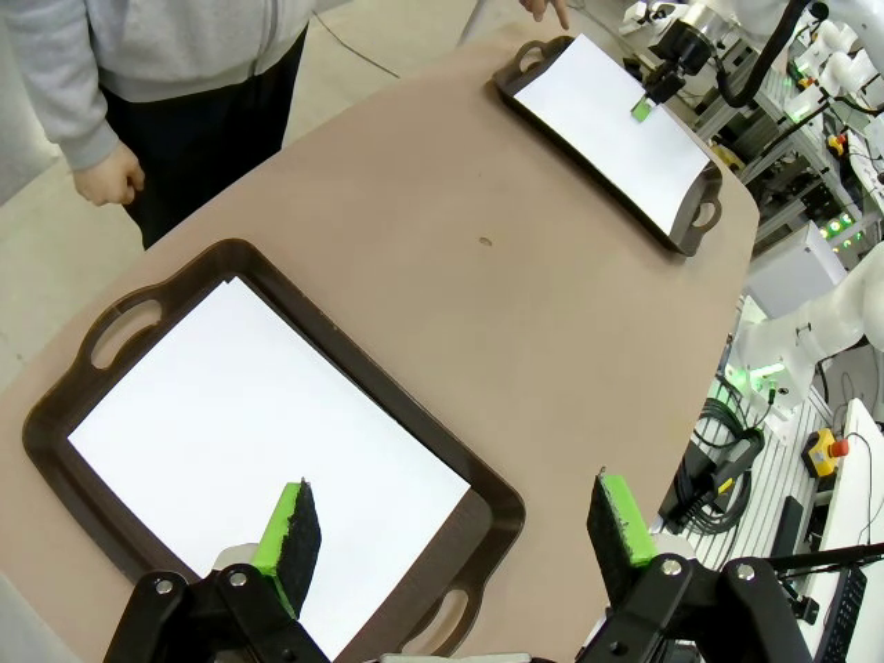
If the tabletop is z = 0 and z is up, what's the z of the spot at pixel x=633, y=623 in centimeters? approx. 37.2 cm
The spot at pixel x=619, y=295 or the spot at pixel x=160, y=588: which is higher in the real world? the spot at pixel x=160, y=588
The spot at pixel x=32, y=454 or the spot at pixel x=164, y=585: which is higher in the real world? the spot at pixel x=164, y=585
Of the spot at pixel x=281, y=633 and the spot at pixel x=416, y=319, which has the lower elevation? the spot at pixel x=416, y=319
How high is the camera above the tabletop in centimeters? approx. 44.3 cm
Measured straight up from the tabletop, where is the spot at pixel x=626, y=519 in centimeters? approx. 34.5 cm
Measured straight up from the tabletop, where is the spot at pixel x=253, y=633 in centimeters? approx. 34.8 cm
